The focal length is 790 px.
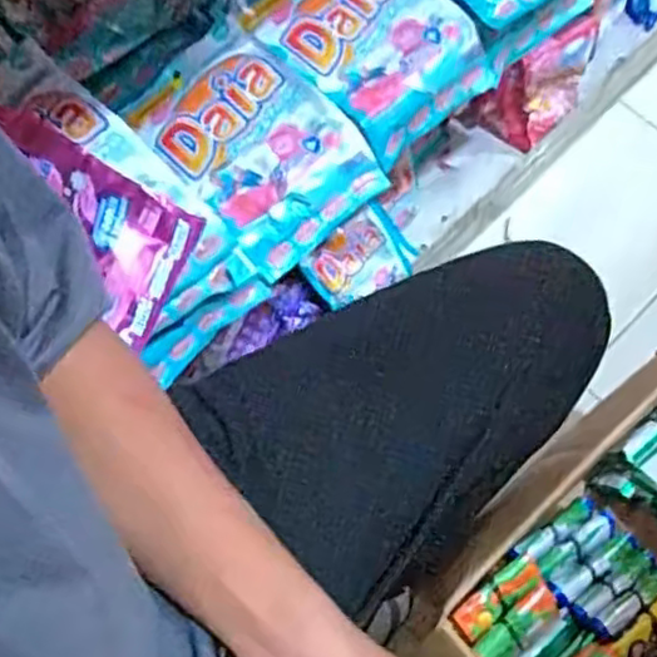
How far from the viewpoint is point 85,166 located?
2.039 feet

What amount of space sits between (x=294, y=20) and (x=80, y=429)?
0.51m

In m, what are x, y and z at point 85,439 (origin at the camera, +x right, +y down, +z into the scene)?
(-0.117, 0.056, 0.394)

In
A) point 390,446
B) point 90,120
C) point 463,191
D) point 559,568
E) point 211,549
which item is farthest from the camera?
point 463,191

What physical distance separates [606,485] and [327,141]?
0.44 metres

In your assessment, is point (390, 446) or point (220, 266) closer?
point (390, 446)

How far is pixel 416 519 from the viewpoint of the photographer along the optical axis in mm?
588

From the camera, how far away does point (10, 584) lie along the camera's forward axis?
294 millimetres

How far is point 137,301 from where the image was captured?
2.060ft

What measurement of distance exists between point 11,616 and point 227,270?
1.329 ft

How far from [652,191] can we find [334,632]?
106.7 cm

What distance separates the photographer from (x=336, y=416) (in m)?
0.60

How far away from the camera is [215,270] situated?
26.12 inches

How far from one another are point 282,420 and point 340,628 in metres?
0.26

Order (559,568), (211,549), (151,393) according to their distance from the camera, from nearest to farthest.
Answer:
(211,549) → (151,393) → (559,568)

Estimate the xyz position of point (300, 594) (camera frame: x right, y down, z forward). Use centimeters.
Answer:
(-1.4, 13.0, 37.2)

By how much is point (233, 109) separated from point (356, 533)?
38.4cm

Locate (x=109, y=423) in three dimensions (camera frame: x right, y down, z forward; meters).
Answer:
(-0.108, 0.049, 0.403)

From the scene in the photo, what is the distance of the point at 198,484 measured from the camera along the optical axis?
1.309 feet

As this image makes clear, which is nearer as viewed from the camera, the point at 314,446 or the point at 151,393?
the point at 151,393

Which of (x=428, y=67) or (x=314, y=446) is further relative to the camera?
(x=428, y=67)

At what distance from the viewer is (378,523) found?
1.926ft

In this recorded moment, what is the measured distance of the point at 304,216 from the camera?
69.4cm
